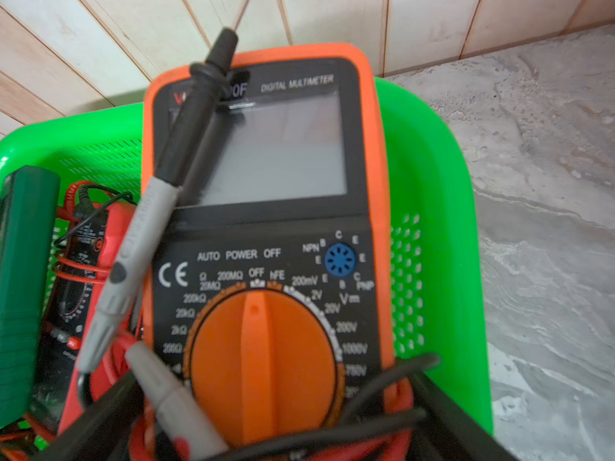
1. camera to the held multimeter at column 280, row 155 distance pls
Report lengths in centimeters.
I'd say 8 cm.
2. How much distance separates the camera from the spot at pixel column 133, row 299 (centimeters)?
Looks like 7 cm.
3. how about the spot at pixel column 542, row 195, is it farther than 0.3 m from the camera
no
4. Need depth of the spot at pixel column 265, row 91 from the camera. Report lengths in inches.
3 in.
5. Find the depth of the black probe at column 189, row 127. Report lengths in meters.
Its depth is about 0.08 m.
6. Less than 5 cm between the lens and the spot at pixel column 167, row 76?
no
